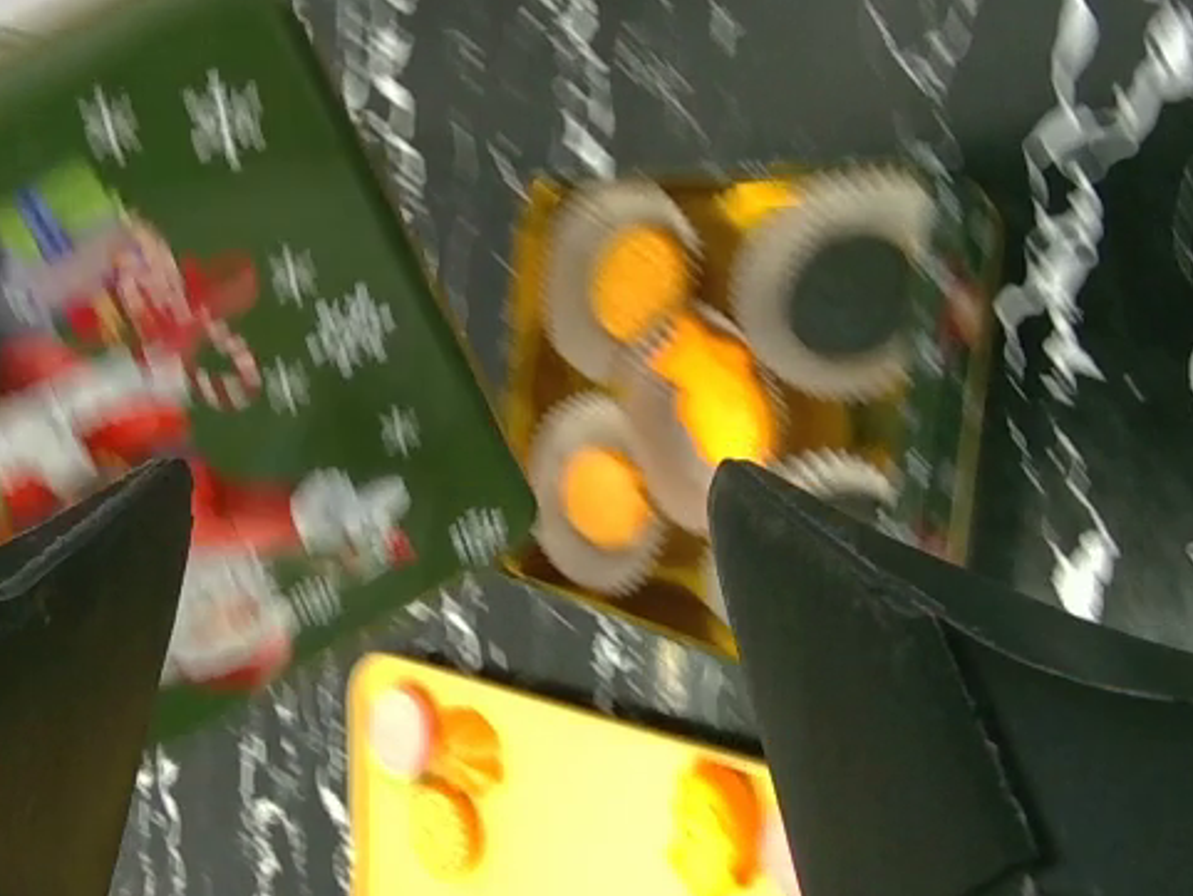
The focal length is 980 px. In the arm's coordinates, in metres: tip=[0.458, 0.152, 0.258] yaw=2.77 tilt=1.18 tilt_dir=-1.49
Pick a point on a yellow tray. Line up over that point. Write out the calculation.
Yellow tray: at (579, 817)
Where the gripper would land: (1009, 471)
Gap right in the picture ~ -0.190 m
Gap up in the picture ~ -0.157 m
Picture right, in the arm's axes = (cos(yaw), sin(yaw)) = (cos(2.77), sin(2.77)) = (-0.932, 0.363)
Picture up, in the arm's axes = (-sin(yaw), cos(yaw)) = (-0.363, -0.932)
Move = gap right * picture right + gap up * picture up = -0.190 * (-0.932, 0.363) + (-0.157) * (-0.363, -0.932) = (0.234, 0.077) m
Target = tip + move = (0.458, 0.152) + (0.234, 0.077) = (0.692, 0.229) m
Distance to move = sqrt(0.234**2 + 0.077**2) = 0.246 m
Lined up before the move (within 0.02 m)? 0.246 >= 0.02, so no
